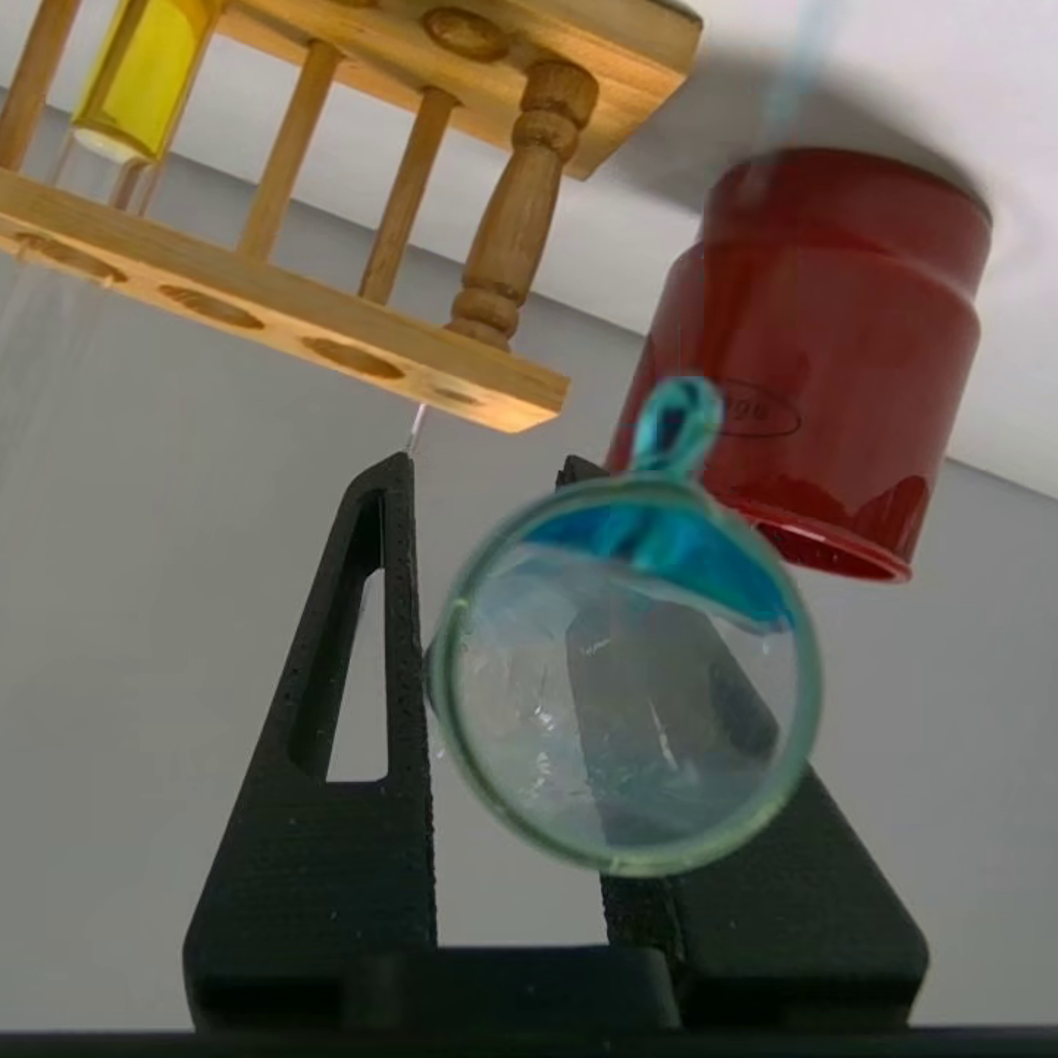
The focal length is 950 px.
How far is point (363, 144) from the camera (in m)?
0.313
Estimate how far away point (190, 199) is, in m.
0.388
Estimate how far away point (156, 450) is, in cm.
38.9
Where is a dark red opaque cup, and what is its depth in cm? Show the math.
Position in the image: (816, 313)
Endpoints: (657, 308), (959, 396)
Apparent size = sqrt((959 - 657)^2 + (396 - 308)^2) = 315 px
Physical size: about 7.3 cm
Distance from the camera = focal length * physical size / apparent size = 950 * 7.3 / 315 = 22.0 cm
